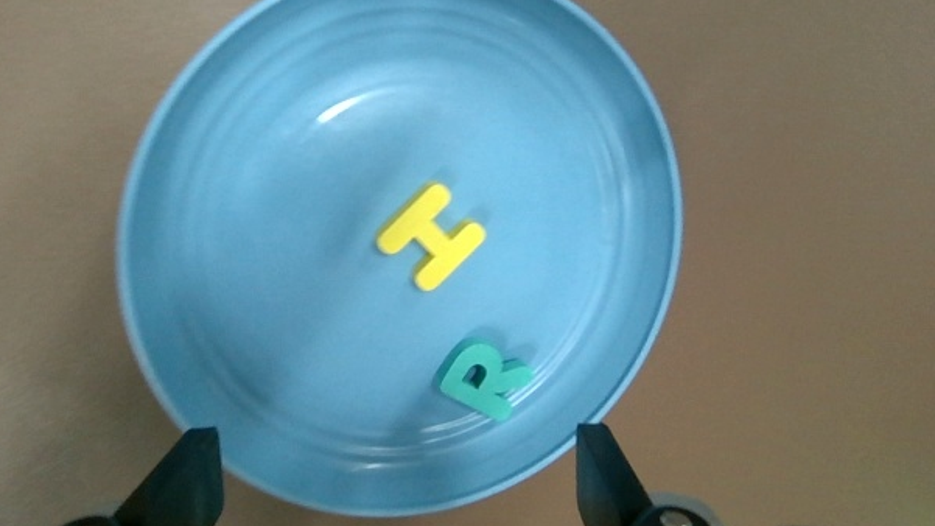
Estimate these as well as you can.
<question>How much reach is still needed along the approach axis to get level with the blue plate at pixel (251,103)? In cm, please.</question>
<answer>4.3 cm</answer>
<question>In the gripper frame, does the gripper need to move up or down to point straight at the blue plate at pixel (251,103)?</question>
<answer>Up</answer>
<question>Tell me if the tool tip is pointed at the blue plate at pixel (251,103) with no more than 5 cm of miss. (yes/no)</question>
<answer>No</answer>
